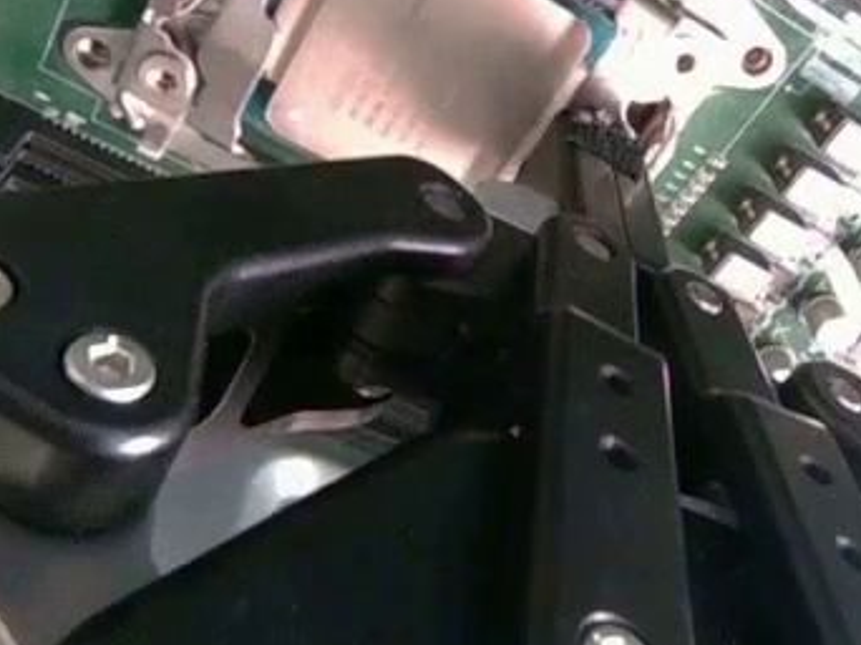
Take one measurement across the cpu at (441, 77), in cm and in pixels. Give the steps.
Real size ≈ 4.0 cm
Endpoints: (314, 6), (538, 132)
Size in pixels = √((538 − 314)² + (132 − 6)²) = 257 px
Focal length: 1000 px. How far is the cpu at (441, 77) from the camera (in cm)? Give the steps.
Distance from the camera = focal length × real size ÷ size in pixels = 1000 × 4.0 ÷ 257 = 15.6 cm
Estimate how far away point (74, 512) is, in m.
0.068
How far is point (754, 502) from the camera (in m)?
0.090
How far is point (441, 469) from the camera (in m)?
0.082
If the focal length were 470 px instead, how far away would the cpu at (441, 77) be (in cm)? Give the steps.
Distance from the camera = focal length × real size ÷ size in pixels = 470 × 4.0 ÷ 257 = 7.3 cm
